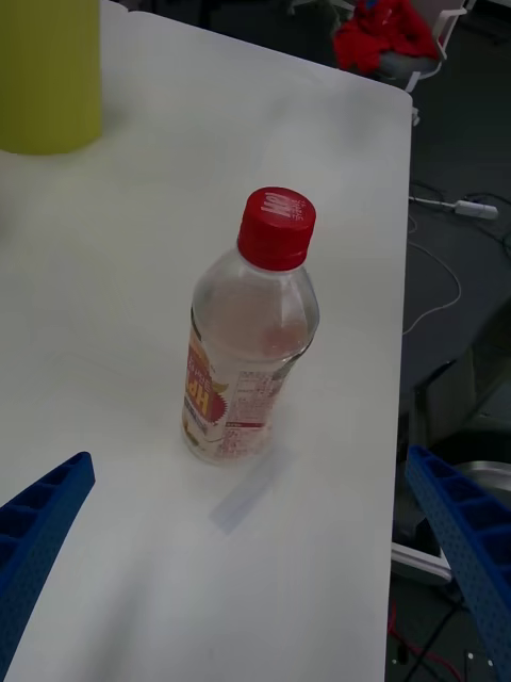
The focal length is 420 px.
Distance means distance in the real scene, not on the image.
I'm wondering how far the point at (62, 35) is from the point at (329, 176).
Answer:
roughly 36 centimetres
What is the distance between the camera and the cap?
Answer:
roughly 17 centimetres
